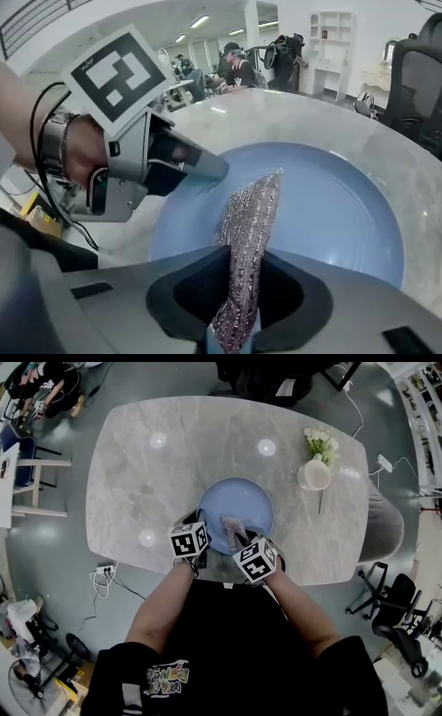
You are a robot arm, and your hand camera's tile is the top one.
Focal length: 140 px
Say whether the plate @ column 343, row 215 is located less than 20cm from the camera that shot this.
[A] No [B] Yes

[B] Yes

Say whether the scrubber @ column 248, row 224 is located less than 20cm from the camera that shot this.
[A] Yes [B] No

[A] Yes

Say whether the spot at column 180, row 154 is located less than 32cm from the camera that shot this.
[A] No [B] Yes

[B] Yes

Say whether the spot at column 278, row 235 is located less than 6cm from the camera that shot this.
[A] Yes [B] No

[B] No

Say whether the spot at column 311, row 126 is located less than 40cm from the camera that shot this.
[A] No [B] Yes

[B] Yes

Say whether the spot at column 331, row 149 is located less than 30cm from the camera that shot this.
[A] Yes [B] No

[A] Yes

